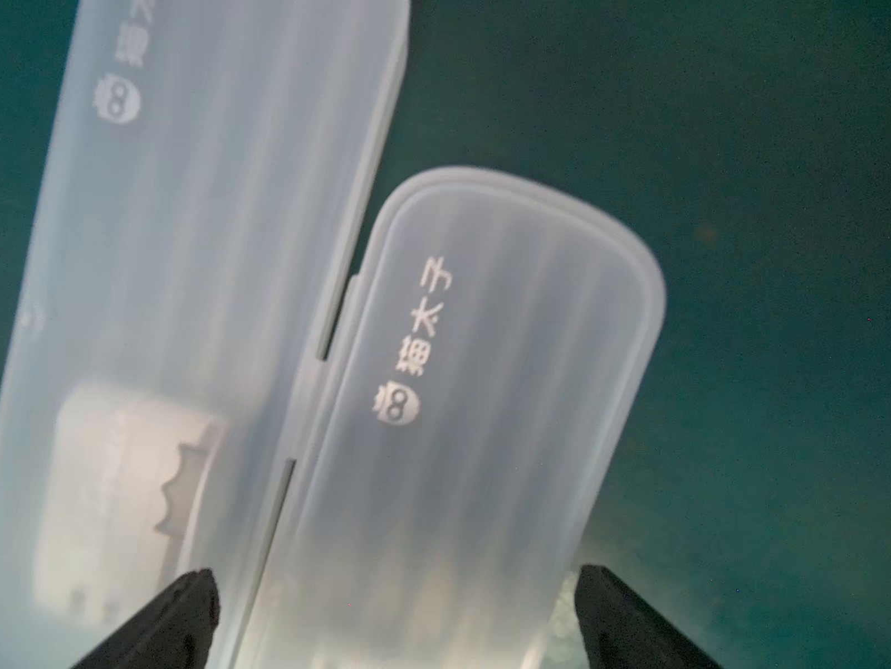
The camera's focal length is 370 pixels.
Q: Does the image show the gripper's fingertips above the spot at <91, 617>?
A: yes
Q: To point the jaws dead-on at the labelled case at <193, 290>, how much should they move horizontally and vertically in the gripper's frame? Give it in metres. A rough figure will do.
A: 0.06 left, 0.06 up
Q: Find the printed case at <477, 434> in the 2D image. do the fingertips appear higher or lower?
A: lower
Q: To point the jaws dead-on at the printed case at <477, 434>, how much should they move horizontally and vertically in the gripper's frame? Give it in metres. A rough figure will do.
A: 0.02 right, 0.02 up
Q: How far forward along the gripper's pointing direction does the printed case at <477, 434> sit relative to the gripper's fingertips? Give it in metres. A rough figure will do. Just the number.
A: 0.02
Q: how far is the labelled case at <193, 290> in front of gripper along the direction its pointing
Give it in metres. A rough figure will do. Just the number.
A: 0.03
